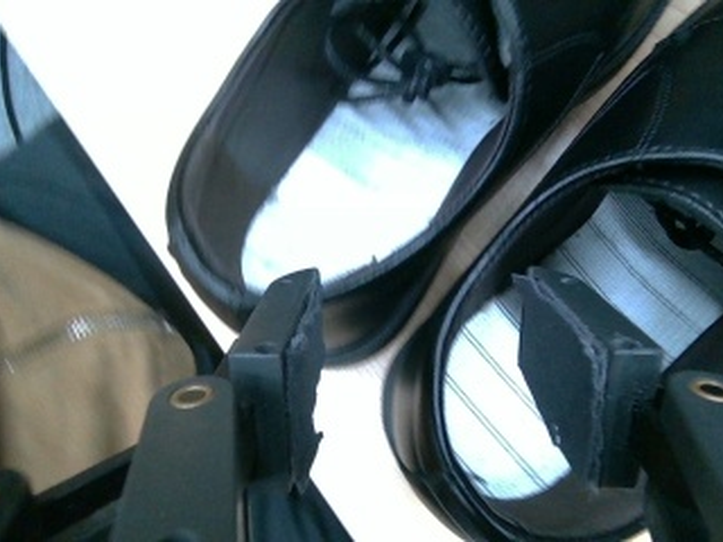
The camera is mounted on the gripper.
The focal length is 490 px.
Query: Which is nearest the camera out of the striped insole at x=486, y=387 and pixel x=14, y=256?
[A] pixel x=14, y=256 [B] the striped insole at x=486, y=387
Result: B
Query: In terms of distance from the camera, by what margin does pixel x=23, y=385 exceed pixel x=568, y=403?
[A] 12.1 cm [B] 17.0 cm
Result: B
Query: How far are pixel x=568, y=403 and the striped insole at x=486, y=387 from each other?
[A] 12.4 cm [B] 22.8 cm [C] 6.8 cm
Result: A
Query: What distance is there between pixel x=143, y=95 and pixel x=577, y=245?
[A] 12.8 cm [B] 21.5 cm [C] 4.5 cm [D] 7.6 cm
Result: B
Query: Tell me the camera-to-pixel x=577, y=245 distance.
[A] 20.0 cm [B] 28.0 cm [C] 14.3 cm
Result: A
